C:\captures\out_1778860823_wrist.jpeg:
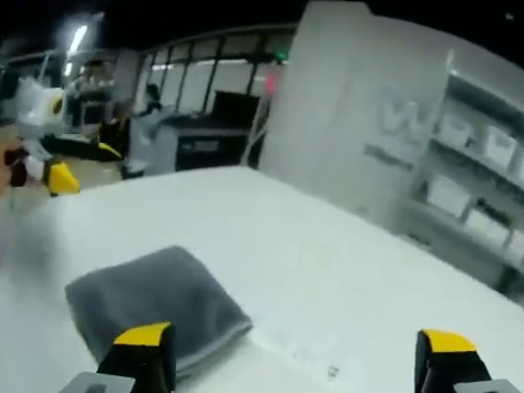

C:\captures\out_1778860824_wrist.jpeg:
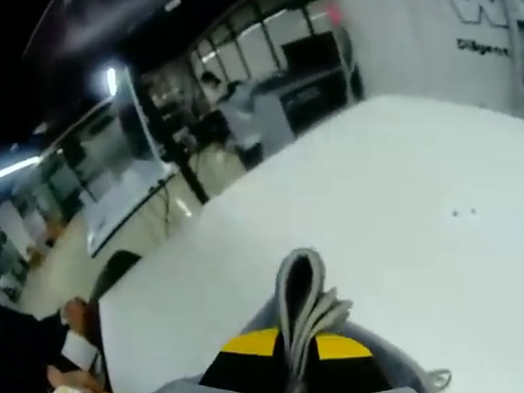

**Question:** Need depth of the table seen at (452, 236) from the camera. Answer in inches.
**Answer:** 9.4in.

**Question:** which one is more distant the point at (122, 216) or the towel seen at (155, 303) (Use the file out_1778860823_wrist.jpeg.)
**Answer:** The point at (122, 216).

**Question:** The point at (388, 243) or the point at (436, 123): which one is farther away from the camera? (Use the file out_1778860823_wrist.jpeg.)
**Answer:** The point at (436, 123).

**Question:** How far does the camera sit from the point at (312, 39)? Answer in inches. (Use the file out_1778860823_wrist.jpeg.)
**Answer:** 85.6in.

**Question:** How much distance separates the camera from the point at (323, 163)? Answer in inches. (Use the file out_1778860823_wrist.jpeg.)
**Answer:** 99.1in.

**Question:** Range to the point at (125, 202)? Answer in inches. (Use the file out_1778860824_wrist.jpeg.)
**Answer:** 18.2in.

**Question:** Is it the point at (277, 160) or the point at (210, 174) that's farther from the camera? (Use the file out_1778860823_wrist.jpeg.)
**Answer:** The point at (277, 160).

